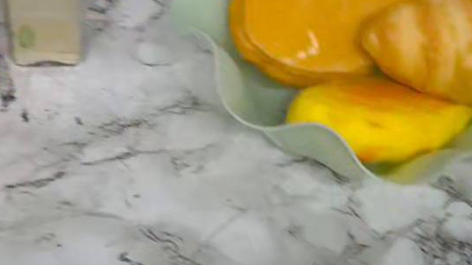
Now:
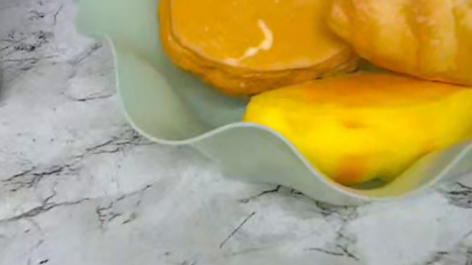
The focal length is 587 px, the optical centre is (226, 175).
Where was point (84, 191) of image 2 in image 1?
[160, 143]
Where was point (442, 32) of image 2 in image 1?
[445, 66]
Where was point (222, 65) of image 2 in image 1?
[280, 62]
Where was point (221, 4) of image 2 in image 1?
[281, 13]
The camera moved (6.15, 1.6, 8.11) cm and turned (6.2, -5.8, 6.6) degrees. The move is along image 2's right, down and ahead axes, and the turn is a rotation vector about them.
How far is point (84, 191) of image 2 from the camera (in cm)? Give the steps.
Match in image 1: (160, 143)
Lens distortion: small
Corrected for the turn = (160, 143) rotated by (-6.2, 5.8, -6.6) degrees = (220, 211)
Shift in x = 220 - 84 = 136 px
Pixels from centre = 220 - 226 = -6 px
Depth = (focal length · move right - pixels from centre · move ahead) / shift = (587 · 6.15 - (-6) · 8.11) / 136 = (3610.05 - (-48.66)) / 136 = 3658.71 / 136 = 26.9 cm
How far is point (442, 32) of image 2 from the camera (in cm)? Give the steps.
Match in image 1: (445, 66)
Lens distortion: small, but non-square pixels can throw off triangulation
Depth ≈ 23.3 cm
